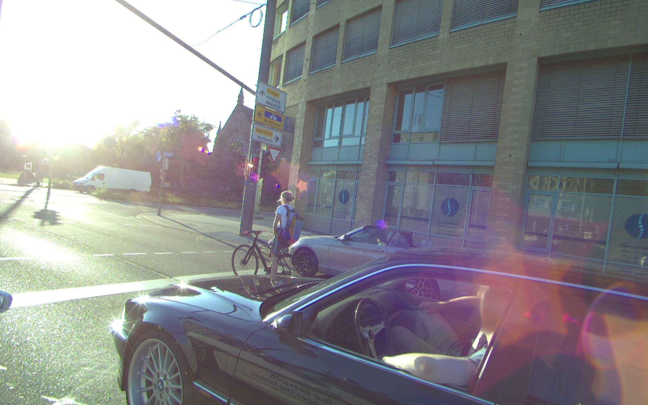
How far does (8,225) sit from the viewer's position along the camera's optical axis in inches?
351

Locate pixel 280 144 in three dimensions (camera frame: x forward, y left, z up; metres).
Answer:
(14.08, 1.90, 2.74)

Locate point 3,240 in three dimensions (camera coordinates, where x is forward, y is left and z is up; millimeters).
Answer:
(7100, 6862, -585)

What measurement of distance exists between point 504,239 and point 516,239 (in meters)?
0.32

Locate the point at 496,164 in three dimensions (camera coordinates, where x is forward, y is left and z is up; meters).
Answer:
(11.27, -5.77, 1.53)

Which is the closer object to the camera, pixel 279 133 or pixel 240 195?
pixel 279 133

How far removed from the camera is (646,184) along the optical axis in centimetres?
1037

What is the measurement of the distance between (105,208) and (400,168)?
54.5 feet

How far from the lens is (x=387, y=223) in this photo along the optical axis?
14.6 m

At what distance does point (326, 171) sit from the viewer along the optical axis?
18.7 meters

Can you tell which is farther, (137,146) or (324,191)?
(137,146)

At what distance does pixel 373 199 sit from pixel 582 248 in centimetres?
734

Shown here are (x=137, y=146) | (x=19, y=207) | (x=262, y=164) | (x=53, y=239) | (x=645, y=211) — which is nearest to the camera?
(x=53, y=239)

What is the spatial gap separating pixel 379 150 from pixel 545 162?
6.05 metres

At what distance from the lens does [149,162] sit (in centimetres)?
7098

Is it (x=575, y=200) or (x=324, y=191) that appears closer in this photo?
(x=575, y=200)

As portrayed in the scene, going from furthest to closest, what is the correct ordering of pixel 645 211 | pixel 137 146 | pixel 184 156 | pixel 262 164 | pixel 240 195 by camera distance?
pixel 137 146
pixel 240 195
pixel 184 156
pixel 262 164
pixel 645 211

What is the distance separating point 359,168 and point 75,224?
37.3 feet

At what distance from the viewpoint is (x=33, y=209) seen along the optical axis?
13.7 m

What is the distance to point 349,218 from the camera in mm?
16361

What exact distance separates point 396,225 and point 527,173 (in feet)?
17.3

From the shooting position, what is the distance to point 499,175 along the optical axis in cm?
1112

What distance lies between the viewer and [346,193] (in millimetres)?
16537
